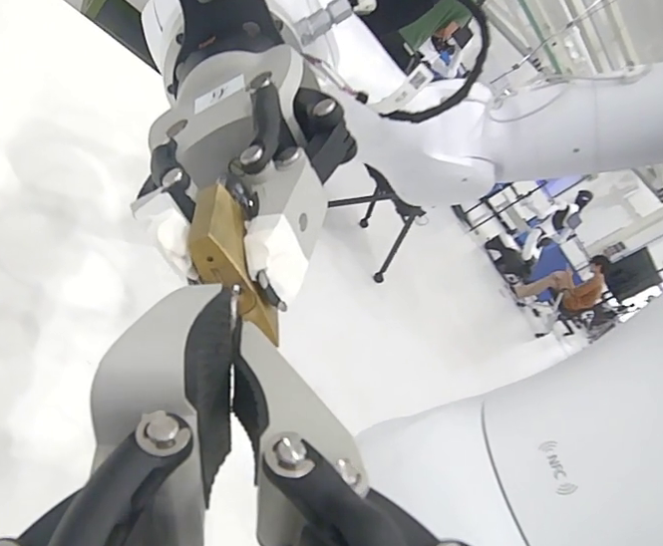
please estimate depth for the brass padlock @ (218, 243)
Report lengths in cm. Tell me briefly.

About 12.9 cm.

Need depth of the point at (511, 355) from the camera. Report lengths in cm. Tell me briefly.

It's about 465.8 cm away.

How much distance separates the camera from the key @ (234, 304)? Report lengths in cm. Tell me briefly.

About 12.3 cm from the camera.

What's the camera depth reading for the point at (115, 180)? Report lengths in cm. Tell me briefly.

41.4 cm or so.

For this image, determine the depth of the point at (170, 366). Report lengths in cm. Tell me briefly.

Roughly 9.0 cm from the viewpoint.

